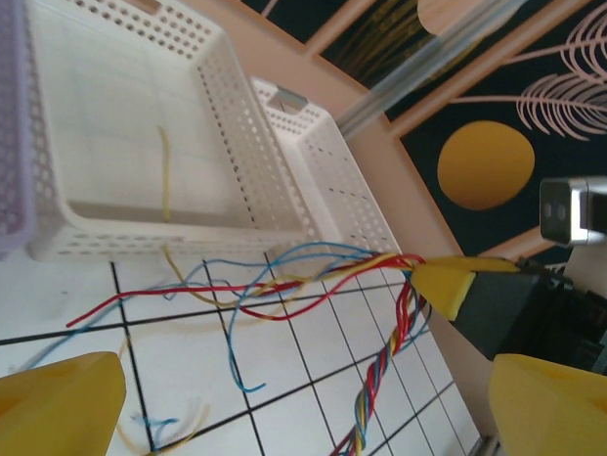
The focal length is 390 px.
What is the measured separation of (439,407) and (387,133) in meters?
0.578

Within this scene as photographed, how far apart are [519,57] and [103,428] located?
88.2 cm

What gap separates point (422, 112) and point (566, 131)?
27.5cm

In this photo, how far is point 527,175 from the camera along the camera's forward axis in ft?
2.386

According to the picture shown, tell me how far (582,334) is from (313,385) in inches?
11.66

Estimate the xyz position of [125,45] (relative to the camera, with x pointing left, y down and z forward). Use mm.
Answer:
(225, -231, 485)

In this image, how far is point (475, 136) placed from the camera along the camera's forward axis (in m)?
0.784

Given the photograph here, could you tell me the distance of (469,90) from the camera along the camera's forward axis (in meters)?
0.793

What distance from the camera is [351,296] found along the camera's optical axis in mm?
598

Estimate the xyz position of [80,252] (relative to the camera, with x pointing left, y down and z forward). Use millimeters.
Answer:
(171, 19, 293)

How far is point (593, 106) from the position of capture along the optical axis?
2.197 feet

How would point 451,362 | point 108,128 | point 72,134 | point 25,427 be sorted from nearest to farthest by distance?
point 25,427, point 72,134, point 108,128, point 451,362

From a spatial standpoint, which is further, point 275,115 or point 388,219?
point 388,219

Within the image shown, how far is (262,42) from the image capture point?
0.636 m

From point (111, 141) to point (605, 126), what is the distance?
764 mm

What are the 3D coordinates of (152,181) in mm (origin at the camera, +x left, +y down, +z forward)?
(160, -49, 408)

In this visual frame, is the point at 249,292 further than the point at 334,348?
No

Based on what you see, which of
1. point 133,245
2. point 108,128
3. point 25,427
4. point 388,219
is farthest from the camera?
point 388,219

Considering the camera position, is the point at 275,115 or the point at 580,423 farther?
the point at 275,115

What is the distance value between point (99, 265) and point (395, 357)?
0.457m

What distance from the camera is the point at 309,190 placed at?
2.174 feet

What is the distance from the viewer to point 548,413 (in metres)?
0.073

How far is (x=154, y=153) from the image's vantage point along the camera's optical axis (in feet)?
1.417
